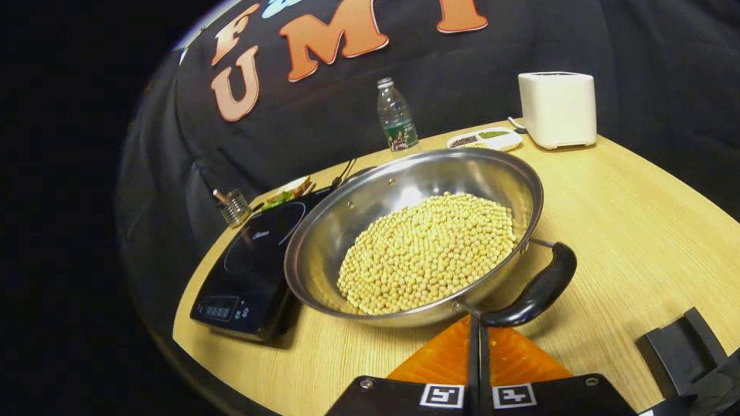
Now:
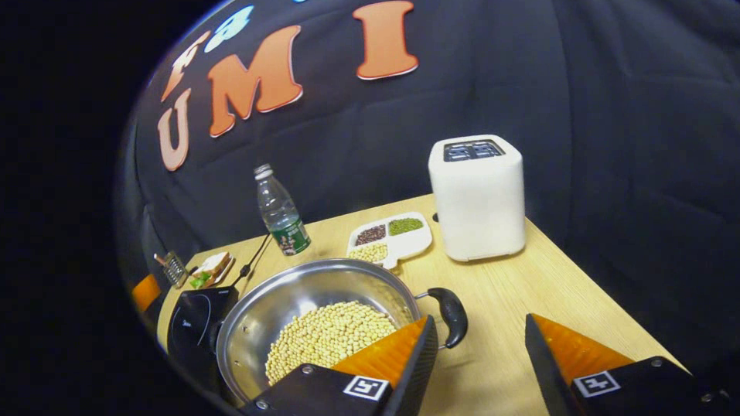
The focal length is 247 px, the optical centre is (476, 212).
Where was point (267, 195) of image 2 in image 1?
[388, 100]
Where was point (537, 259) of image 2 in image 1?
[608, 150]
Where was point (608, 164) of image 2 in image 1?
[649, 108]
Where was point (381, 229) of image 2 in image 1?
[472, 138]
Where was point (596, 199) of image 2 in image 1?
[640, 139]
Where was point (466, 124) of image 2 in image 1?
[533, 69]
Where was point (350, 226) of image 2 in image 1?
[442, 140]
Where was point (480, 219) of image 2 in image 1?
[565, 115]
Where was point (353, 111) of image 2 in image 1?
[435, 57]
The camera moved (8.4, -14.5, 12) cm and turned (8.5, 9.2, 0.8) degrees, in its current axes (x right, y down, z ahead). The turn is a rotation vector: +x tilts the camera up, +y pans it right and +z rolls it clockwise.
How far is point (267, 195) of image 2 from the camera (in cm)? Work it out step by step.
In image 1: (388, 100)
Lens distortion: too large to triangulate
Depth by eye ≈ 27.1 cm
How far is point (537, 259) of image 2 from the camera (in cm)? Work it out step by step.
In image 1: (608, 150)
Lens distortion: too large to triangulate
Depth by eye ≈ 33.9 cm
